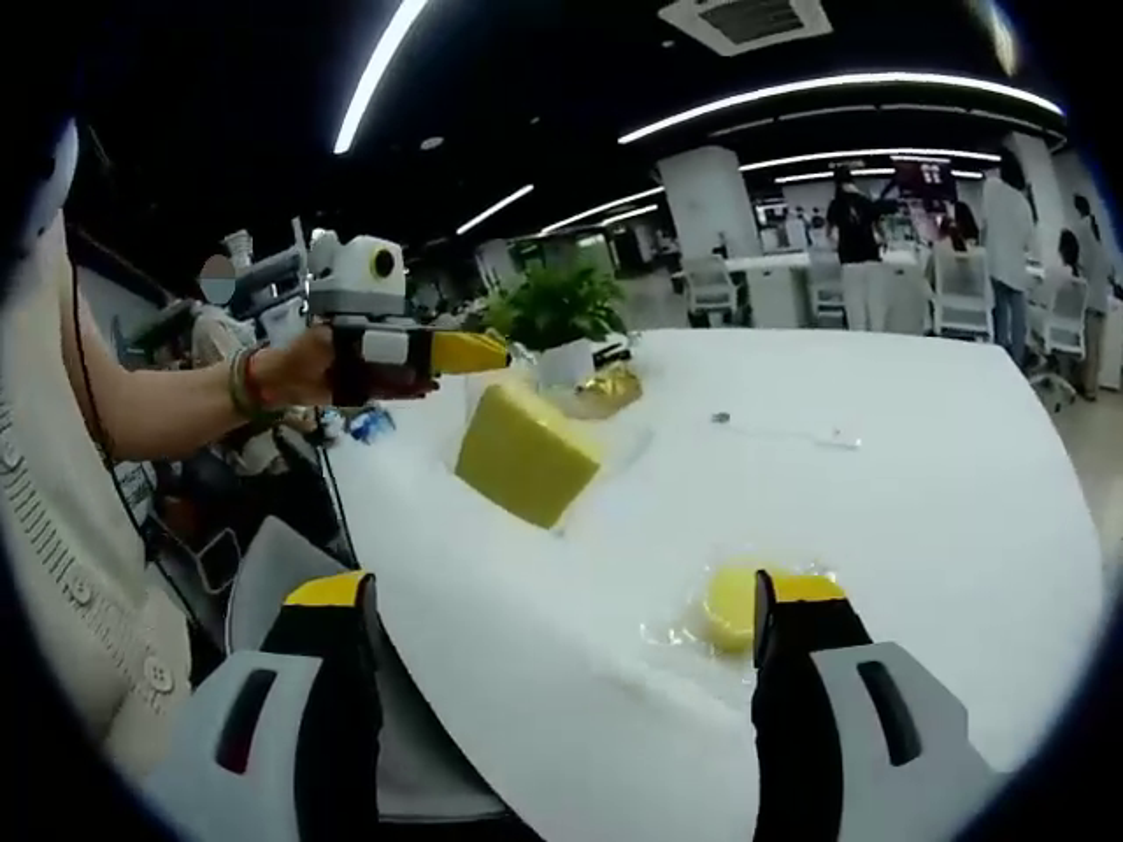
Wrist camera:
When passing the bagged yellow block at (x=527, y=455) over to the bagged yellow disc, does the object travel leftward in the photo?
no

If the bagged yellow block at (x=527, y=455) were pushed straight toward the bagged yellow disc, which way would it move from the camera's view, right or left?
right

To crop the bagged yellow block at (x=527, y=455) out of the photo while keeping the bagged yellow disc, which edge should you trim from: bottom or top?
top

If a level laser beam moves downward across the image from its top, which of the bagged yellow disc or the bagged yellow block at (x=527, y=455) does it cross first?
the bagged yellow block

